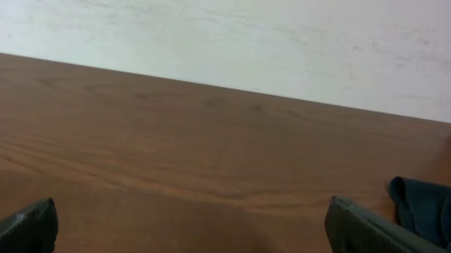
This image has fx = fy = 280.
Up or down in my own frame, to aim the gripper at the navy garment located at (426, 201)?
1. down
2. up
1.
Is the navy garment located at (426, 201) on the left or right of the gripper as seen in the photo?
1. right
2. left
1.
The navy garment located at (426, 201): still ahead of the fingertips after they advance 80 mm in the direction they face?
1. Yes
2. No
1.
